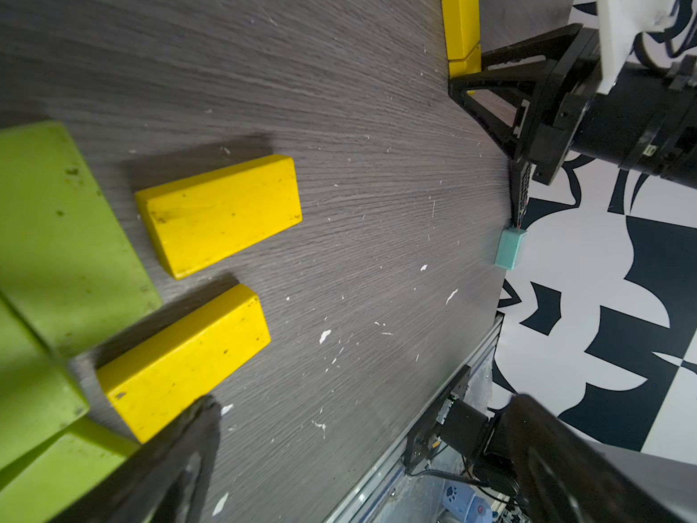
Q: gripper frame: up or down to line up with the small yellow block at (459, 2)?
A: Go up.
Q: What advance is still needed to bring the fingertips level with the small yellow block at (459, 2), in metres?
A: About 0.194 m.
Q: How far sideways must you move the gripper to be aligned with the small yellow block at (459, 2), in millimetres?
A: Approximately 70 mm right.
